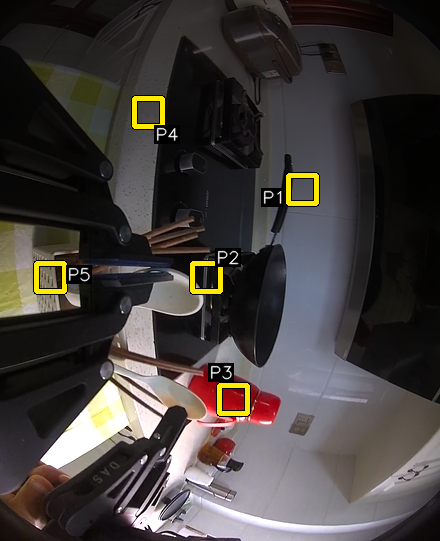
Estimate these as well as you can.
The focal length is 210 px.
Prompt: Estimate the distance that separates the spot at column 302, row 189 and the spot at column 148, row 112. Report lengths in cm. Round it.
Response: About 59 cm apart.

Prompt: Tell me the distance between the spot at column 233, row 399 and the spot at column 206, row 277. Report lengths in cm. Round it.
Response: 31 cm

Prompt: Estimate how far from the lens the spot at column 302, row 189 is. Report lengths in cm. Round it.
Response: Somewhere near 67 cm.

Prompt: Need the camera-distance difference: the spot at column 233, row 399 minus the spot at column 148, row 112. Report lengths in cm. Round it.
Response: 19 cm behind.

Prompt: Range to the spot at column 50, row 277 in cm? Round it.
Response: Depth: 16 cm.

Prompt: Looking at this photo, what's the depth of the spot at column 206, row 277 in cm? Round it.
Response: Approximately 47 cm.

